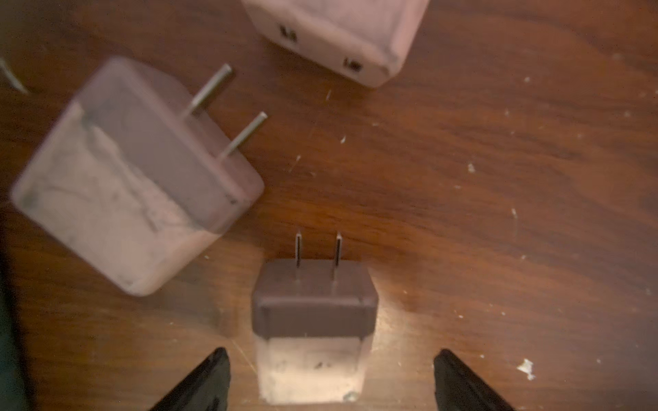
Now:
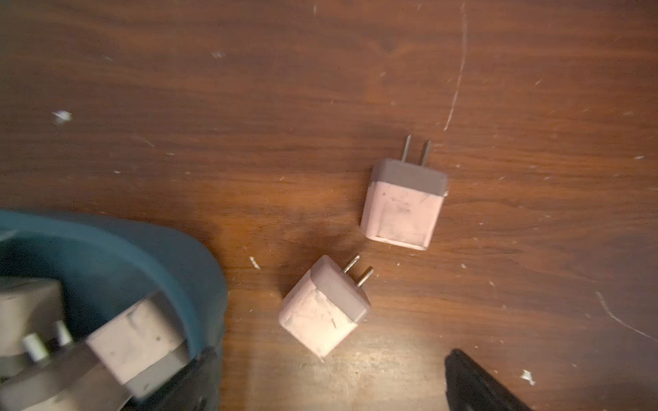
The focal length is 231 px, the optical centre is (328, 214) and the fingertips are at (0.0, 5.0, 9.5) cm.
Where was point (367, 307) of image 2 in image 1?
[234, 195]
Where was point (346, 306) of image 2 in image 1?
[176, 183]
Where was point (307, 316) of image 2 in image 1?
[75, 193]
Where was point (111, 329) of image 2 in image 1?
out of view
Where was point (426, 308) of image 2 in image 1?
[390, 241]
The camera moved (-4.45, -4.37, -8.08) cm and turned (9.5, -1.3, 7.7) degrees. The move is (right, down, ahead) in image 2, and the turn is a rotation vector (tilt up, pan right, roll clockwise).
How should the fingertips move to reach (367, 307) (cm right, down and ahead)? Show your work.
In image 1: (234, 195)
Lens distortion: small
Without the rotation = (234, 195) rotated by (-9.5, 1.3, -7.7) degrees = (241, 246)
Shift in x = 241 - 367 = -126 px
Pixels from centre = 241 - 328 = -87 px
Depth = (focal length * move right - pixels from centre * move ahead) / shift = (231 * (-4.45) - (-87) * (-8.08)) / (-126) = (-1027.95 - 702.96) / (-126) = -1730.91 / (-126) = 13.7 cm
Right of the camera ~ 2.3 cm
Down from the camera ~ 5.2 cm
Offset = (right, down, depth) - fingertips = (2.3, 5.2, 13.7) - (0.0, 5.0, 9.5) = (2.3, 0.2, 4.2) cm
If I closed now, would that point be between the fingertips? no
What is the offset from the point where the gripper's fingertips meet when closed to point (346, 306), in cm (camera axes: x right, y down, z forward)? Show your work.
In image 1: (176, 183)
Lens distortion: small
Without the rotation = (176, 183) rotated by (-9.5, 1.3, -7.7) degrees = (183, 241)
Shift in x = 183 - 346 = -163 px
Pixels from centre = 183 - 328 = -145 px
Depth = (focal length * move right - pixels from centre * move ahead) / shift = (231 * (-4.45) - (-145) * (-8.08)) / (-163) = (-1027.95 - 1171.6) / (-163) = -2199.55 / (-163) = 13.5 cm
Right of the camera ~ 1.0 cm
Down from the camera ~ 5.1 cm
Offset = (right, down, depth) - fingertips = (1.0, 5.1, 13.5) - (0.0, 5.0, 9.5) = (1.0, 0.1, 4.0) cm
If I closed now, would that point be between the fingertips? no
